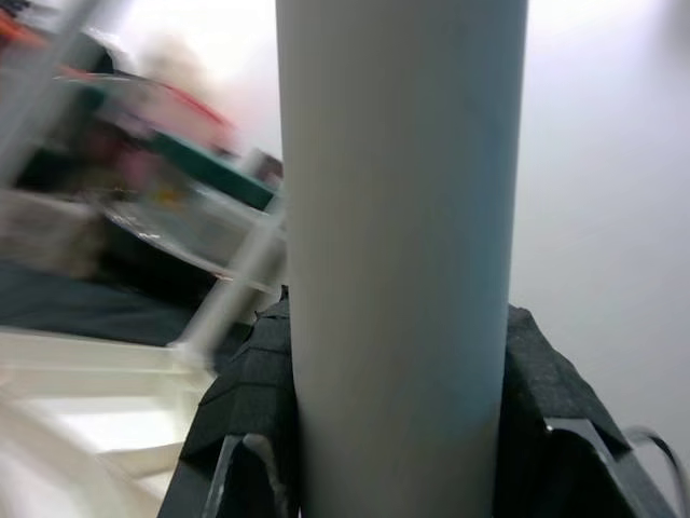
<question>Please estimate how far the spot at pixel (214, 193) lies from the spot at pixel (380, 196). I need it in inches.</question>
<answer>33.2 inches</answer>
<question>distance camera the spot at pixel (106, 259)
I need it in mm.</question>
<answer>823 millimeters</answer>
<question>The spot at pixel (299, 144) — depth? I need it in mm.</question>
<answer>60 millimeters</answer>
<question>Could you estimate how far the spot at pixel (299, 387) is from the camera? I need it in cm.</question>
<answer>6.5 centimeters</answer>
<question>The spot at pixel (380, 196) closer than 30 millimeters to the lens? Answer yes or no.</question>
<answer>no</answer>
